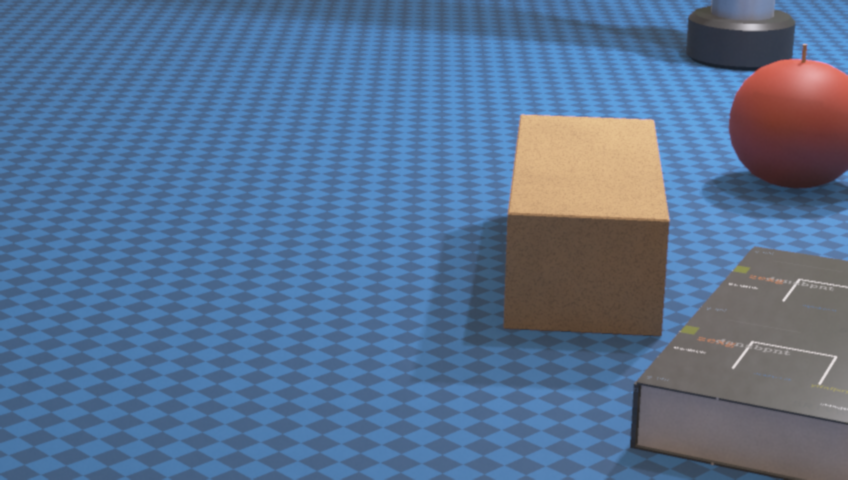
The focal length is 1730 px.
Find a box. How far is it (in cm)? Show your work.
Position in the image: (586, 227)
Opposite edges: (507, 220), (668, 228)
Size in the image = sqrt((668 - 507)^2 + (228 - 220)^2) = 161 px
Actual size ≈ 7.1 cm
Depth = focal length * actual size / size in the image = 1730 * 7.1 / 161 = 76.3 cm
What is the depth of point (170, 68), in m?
1.249
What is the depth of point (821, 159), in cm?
96.2
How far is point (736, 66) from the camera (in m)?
1.271
